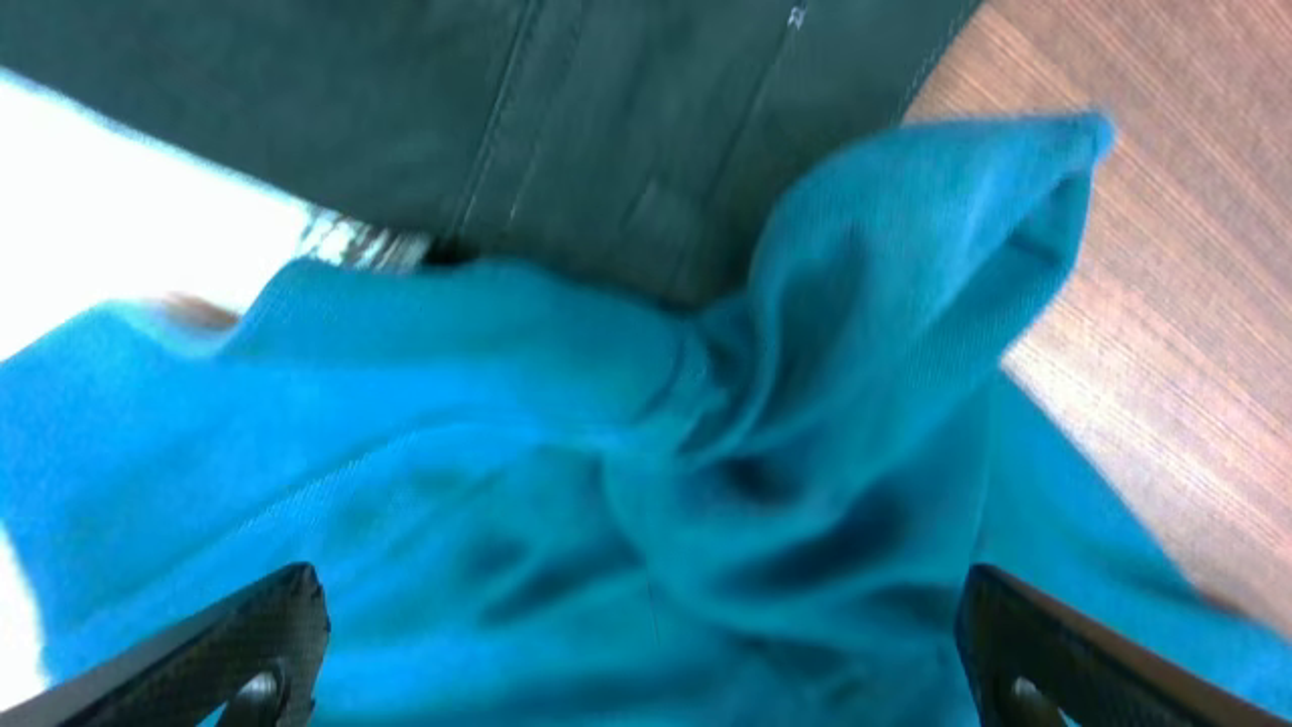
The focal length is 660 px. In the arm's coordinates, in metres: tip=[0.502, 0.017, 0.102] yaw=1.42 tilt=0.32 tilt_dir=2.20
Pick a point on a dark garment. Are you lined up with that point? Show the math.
Dark garment: pixel (586, 134)
Where the gripper would land: (570, 412)
Error right in the image ≈ 0.000 m
Error up in the image ≈ 0.068 m
Image right, in the arm's axes = (cos(yaw), sin(yaw)) = (cos(1.42), sin(1.42)) = (0.150, 0.989)
Image up, in the arm's axes = (-sin(yaw), cos(yaw)) = (-0.989, 0.150)
Move = error right * image right + error up * image up = 0.000 * (0.150, 0.989) + 0.068 * (-0.989, 0.150) = (-0.067, 0.010) m
Goal = tip + move = (0.502, 0.017) + (-0.067, 0.010) = (0.435, 0.027) m
Distance to move = sqrt((-0.067)^2 + 0.010^2) = 0.068 m
Lined up (within 0.02 m)? 0.068 >= 0.02, so no
